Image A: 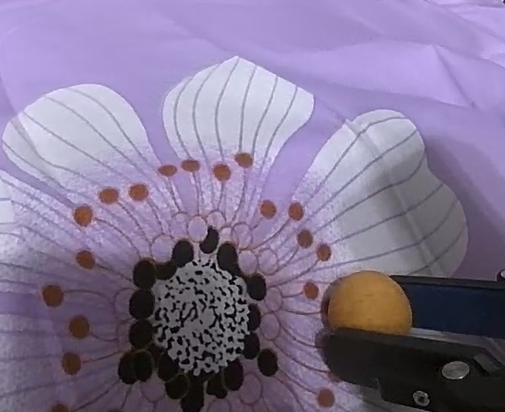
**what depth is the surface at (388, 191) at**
Around 170mm

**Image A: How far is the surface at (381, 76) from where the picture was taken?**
Around 271mm

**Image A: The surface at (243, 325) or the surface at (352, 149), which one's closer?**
The surface at (243, 325)

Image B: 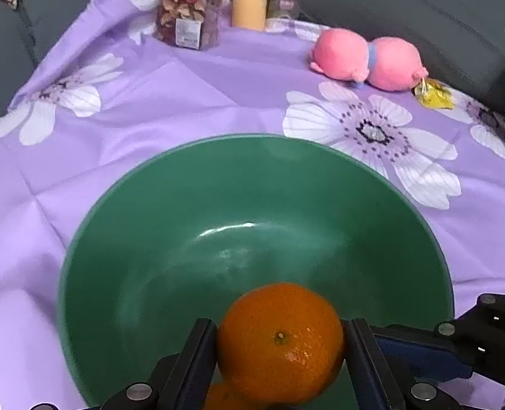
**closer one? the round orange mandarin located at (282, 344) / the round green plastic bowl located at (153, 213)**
The round orange mandarin

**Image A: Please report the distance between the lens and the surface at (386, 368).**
Around 117mm

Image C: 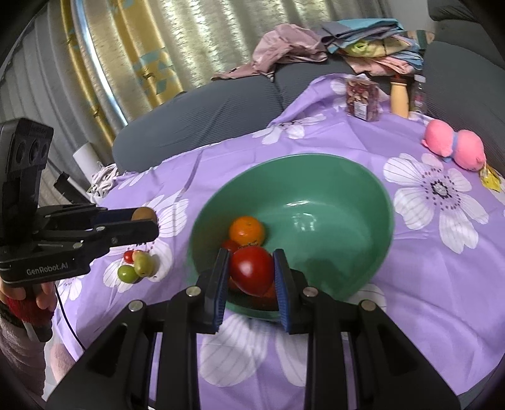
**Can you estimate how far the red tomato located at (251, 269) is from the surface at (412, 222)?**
Around 237mm

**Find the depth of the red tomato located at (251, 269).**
Around 102mm

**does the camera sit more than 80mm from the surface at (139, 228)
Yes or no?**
Yes

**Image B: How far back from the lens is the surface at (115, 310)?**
Around 191mm

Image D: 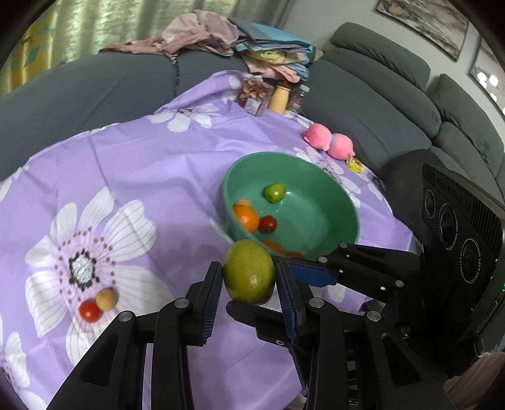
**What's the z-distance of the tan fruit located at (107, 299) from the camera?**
Around 156mm

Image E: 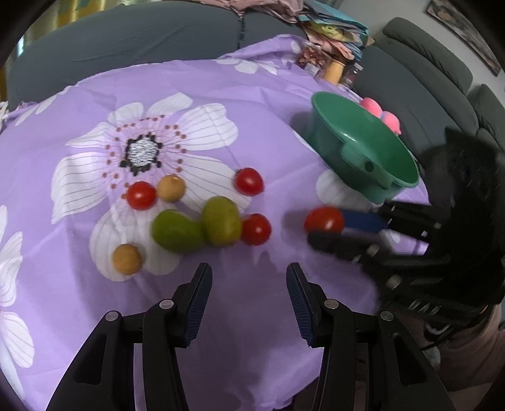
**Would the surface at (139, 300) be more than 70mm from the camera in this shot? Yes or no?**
Yes

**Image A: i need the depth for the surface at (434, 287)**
Around 141mm

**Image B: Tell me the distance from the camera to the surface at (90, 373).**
Around 133mm

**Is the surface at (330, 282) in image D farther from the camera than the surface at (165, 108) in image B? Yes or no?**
No

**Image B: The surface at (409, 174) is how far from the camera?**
Around 343mm

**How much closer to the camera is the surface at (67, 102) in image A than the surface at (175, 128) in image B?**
138mm

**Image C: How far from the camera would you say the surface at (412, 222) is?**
Around 197mm

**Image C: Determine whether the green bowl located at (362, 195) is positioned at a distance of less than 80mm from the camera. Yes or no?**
No

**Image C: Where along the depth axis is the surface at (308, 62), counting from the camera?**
Around 490mm

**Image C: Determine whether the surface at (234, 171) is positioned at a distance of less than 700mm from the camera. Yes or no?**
Yes

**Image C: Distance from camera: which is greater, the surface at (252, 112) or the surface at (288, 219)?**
The surface at (252, 112)

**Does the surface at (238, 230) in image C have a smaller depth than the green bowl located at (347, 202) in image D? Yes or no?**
Yes

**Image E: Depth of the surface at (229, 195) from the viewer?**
Around 195mm

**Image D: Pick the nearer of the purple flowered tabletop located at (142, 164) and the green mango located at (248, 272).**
The green mango

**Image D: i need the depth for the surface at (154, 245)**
Around 221mm

